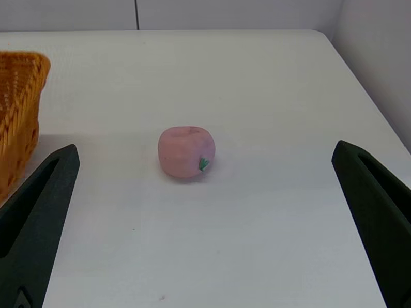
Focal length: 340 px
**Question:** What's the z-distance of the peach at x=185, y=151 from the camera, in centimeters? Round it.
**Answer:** 36

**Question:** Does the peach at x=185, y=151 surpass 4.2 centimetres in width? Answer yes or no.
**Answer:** Yes.

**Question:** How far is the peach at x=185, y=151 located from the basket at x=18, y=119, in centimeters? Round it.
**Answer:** 17

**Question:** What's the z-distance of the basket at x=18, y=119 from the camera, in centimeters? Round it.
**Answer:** 33

